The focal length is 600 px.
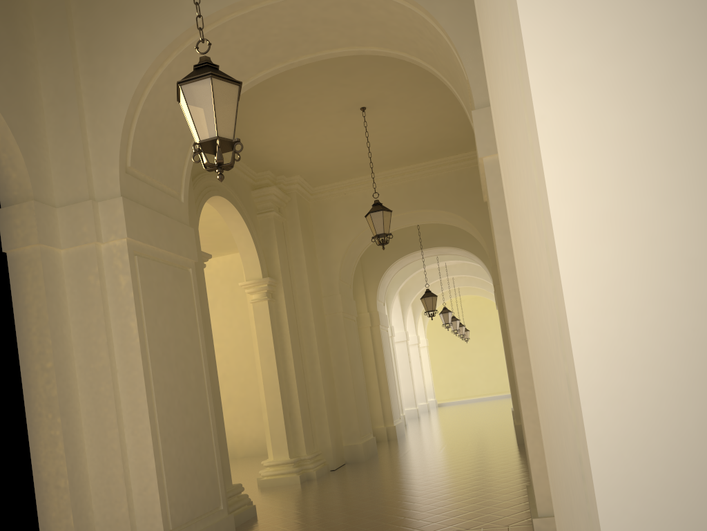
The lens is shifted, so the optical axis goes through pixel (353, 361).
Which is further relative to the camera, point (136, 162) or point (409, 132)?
point (409, 132)

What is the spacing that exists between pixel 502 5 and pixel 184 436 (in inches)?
242

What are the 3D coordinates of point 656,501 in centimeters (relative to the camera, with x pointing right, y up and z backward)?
(42, -19, -84)

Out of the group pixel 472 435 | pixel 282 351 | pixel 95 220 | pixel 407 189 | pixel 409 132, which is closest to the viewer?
pixel 95 220

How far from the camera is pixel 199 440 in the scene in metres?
7.00

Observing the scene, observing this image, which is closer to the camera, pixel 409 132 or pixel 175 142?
pixel 175 142

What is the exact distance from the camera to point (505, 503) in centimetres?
774

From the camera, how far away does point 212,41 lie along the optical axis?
250 inches

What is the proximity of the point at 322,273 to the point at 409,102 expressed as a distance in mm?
4880

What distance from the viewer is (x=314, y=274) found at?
14.2 metres

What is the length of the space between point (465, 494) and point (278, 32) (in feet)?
20.8

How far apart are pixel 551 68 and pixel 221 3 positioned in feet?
20.1

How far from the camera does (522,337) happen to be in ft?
17.1

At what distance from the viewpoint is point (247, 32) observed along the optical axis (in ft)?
20.9

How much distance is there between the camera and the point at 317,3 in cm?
606

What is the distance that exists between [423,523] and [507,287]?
3.36 meters

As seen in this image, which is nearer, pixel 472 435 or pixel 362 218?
pixel 362 218

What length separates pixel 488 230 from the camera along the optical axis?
13.6 metres

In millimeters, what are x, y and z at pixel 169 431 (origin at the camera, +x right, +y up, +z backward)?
(-1952, -731, -6416)

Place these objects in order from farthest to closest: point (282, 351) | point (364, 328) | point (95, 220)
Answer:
point (364, 328) → point (282, 351) → point (95, 220)

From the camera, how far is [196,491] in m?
6.76

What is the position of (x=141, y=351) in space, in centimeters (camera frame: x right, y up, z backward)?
(-215, 11, -613)

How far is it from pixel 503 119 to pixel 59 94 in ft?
20.2
